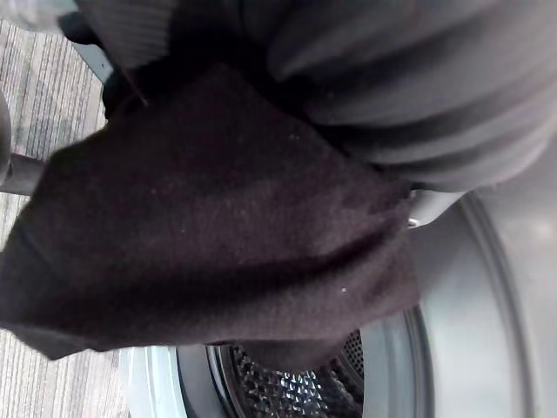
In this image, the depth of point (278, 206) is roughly 6.9 centimeters.
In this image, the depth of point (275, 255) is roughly 7.1 centimeters.
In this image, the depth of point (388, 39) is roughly 4.5 centimeters.
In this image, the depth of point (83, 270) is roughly 6.5 centimeters.
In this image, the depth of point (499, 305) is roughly 8.9 centimeters.
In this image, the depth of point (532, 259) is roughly 8.4 centimeters.
